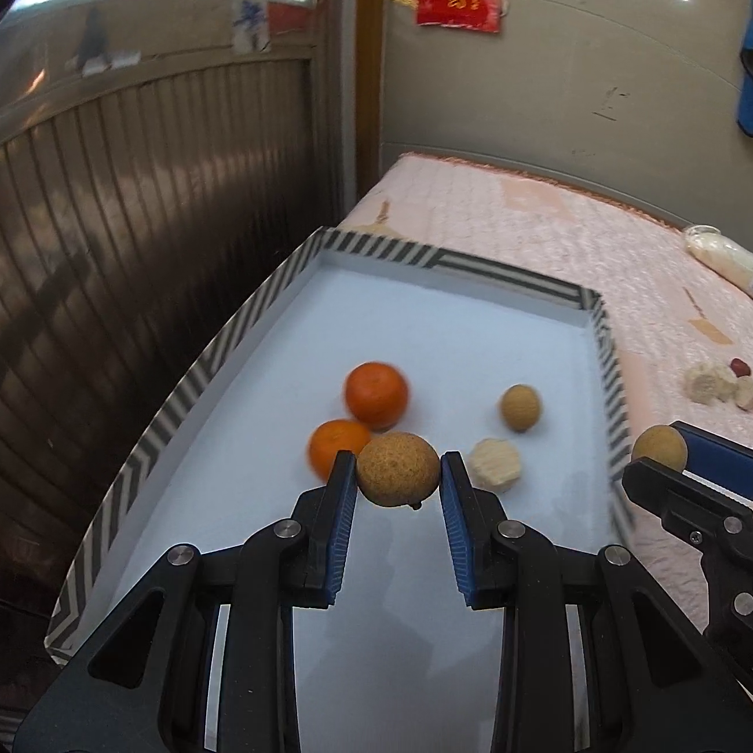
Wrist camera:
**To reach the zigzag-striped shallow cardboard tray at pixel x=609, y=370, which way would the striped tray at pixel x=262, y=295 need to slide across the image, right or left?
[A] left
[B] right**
[B]

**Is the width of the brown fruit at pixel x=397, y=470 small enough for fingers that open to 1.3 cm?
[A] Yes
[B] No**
[B]

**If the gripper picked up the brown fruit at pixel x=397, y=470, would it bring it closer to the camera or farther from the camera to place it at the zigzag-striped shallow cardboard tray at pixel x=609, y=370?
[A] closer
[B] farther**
[B]

